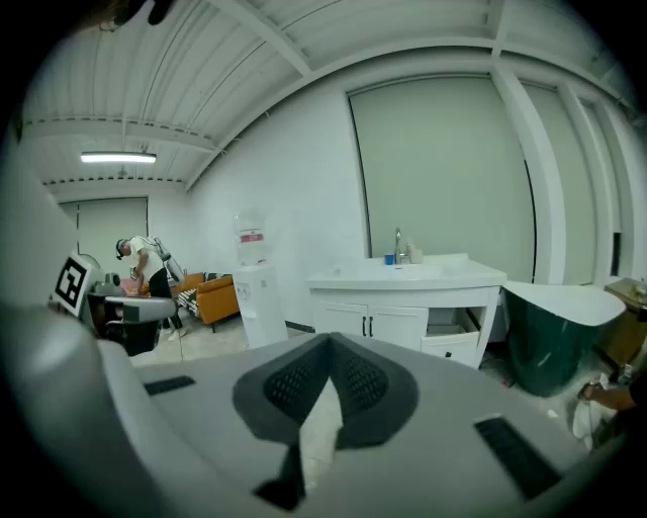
Give a pixel on a tap, and its distance along the optical axis in feet.

x=397, y=247, 3.2 feet

What's the z-distance of the point at x=188, y=194 from the camera (feet)?

8.3 feet

